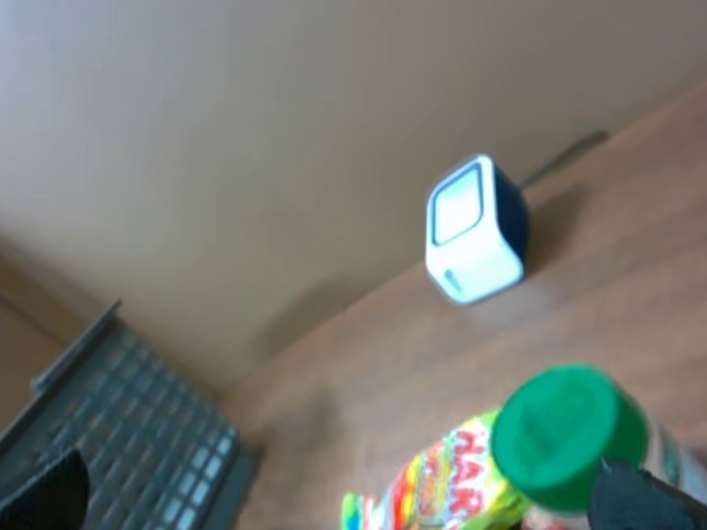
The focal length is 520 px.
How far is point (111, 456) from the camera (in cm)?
57.8
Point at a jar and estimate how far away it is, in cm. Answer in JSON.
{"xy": [574, 422], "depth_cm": 22.1}
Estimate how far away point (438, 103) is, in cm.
59.2
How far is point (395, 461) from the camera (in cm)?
46.1
